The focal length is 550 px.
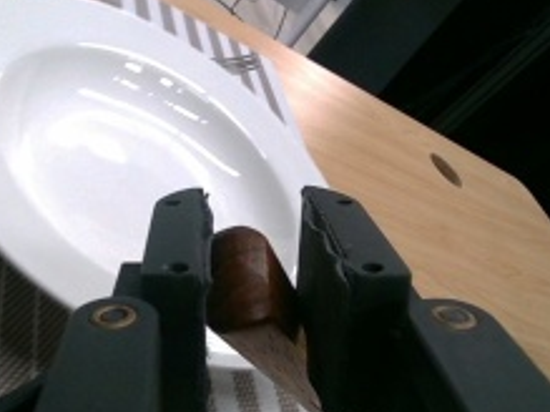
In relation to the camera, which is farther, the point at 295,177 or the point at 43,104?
the point at 295,177

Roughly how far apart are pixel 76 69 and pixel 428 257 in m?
0.30

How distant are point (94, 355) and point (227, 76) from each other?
283 mm

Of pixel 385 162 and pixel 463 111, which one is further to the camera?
pixel 463 111

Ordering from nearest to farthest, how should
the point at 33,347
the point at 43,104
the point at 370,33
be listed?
the point at 33,347
the point at 43,104
the point at 370,33

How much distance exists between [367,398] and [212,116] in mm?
244

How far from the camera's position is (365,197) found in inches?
17.22

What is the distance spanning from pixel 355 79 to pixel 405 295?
2138 mm

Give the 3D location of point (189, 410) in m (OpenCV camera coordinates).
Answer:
(-0.014, 0.033, 0.084)

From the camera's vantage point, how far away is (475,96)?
1.70 meters

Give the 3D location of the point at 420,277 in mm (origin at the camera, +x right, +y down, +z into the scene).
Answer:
(104, 53, 406)

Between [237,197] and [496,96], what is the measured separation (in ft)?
5.08

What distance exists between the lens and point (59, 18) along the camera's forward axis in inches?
10.25

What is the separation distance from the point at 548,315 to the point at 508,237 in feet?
0.35

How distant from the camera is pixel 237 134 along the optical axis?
1.025ft

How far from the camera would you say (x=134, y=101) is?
0.949ft

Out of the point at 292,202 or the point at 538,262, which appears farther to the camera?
the point at 538,262

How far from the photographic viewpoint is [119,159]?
262mm

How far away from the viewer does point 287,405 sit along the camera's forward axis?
9.22 inches

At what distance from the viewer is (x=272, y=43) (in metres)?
0.54

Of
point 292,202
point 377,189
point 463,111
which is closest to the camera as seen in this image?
point 292,202

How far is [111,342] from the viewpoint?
0.216ft

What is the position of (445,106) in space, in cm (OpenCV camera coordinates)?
(54.3, -31.6, 184.6)
